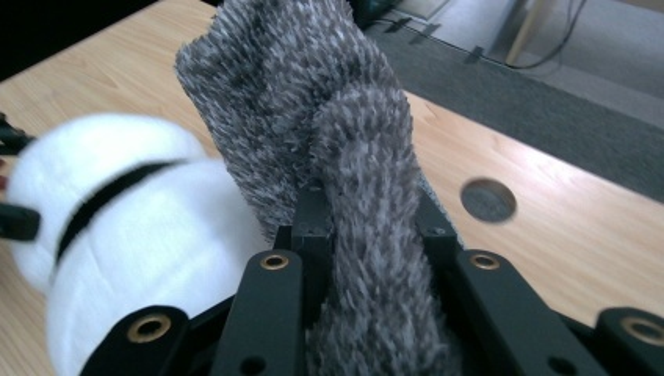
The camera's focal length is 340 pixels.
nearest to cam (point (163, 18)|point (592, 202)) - Point (592, 202).
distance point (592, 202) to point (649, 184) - 111.2 cm.
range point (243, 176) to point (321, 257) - 6.2 cm.
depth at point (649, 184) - 108.9 cm.
